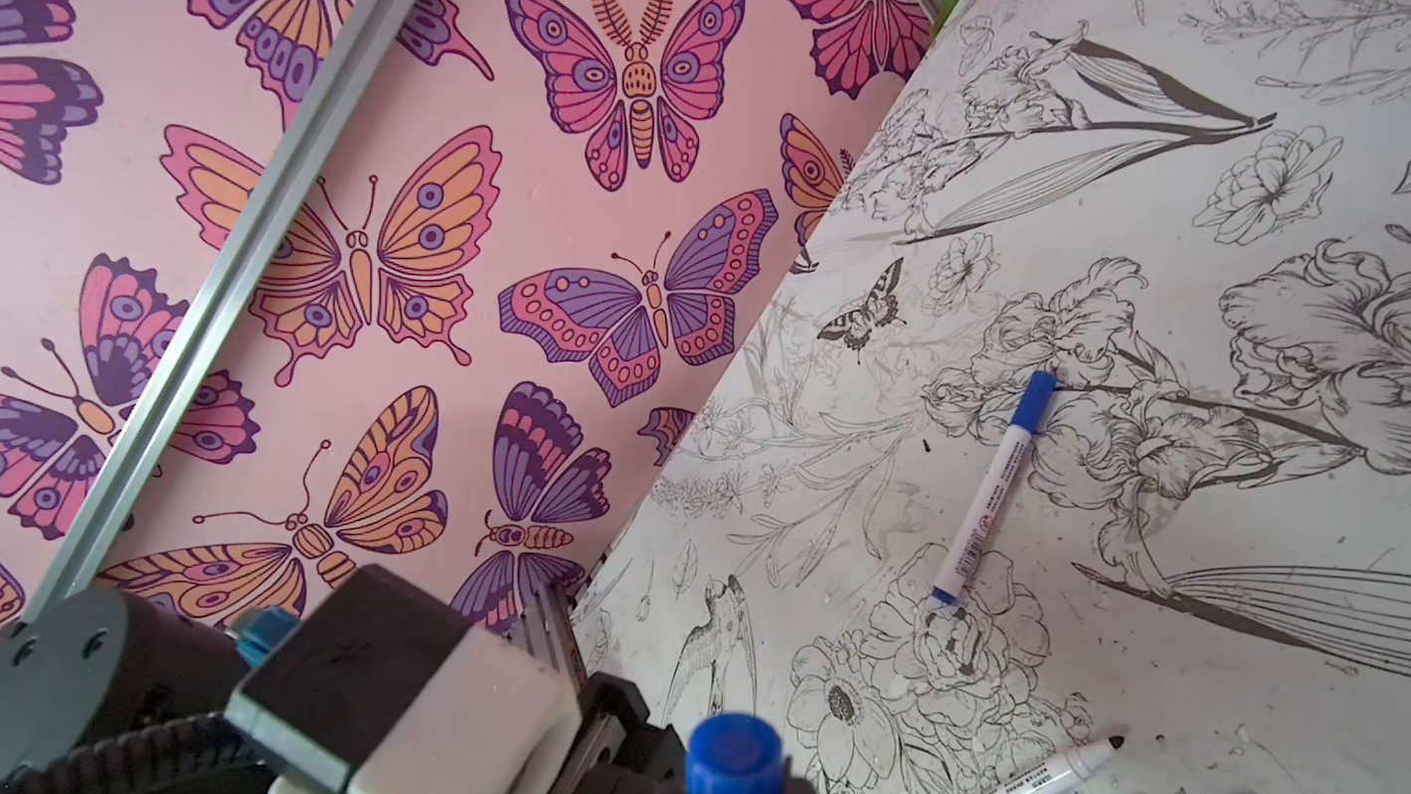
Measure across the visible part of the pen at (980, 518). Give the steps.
Actual size ≈ 13.8 cm
Opposite edges: (940, 603), (1050, 374)
Size in pixels = √((1050 - 940)² + (603 - 374)²) = 254 px
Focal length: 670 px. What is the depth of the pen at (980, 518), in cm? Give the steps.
Distance = focal length · actual size / size in pixels = 670 · 13.8 / 254 = 36.4 cm
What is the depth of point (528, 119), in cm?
58.5
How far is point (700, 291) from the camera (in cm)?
70.7
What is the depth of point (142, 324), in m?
0.534
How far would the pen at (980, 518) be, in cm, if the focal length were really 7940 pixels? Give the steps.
Distance = focal length · actual size / size in pixels = 7940 · 13.8 / 254 = 431.4 cm
